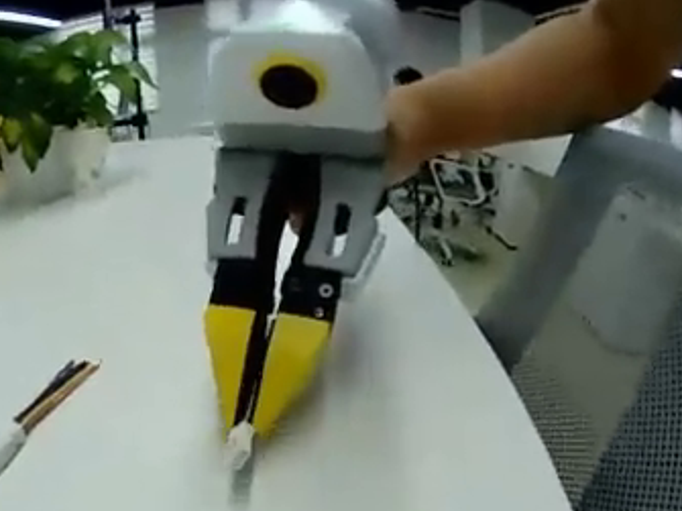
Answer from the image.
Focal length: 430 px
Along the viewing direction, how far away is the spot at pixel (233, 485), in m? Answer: 0.144 meters.
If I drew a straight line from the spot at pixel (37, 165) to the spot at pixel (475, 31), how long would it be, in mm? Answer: 4918 millimeters.
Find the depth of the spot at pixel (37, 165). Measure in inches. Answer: 21.3 inches.
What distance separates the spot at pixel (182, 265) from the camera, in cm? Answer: 34.9 centimeters.
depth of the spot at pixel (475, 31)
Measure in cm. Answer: 427.1 centimeters.
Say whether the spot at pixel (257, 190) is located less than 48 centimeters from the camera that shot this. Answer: Yes.
